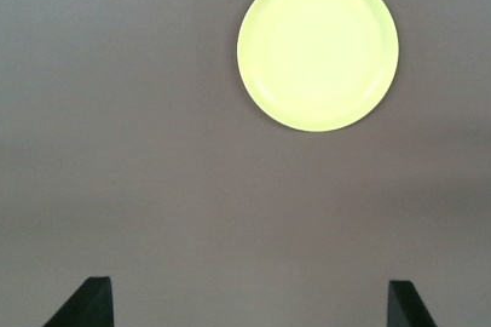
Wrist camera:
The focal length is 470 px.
State the lateral offset of the yellow plate seen at [319, 40] with respect to the gripper tips. Report lengths in centimeters. Round it. -> 5 centimeters right.
If the gripper moves 20 centimeters in the direction it points, is it still short of the yellow plate seen at [319, 40], or not? (yes/no) -> Yes.
Looking at this wrist-camera photo, should the end effector go up or down to be pointed right at the yellow plate seen at [319, 40]? -> Up.
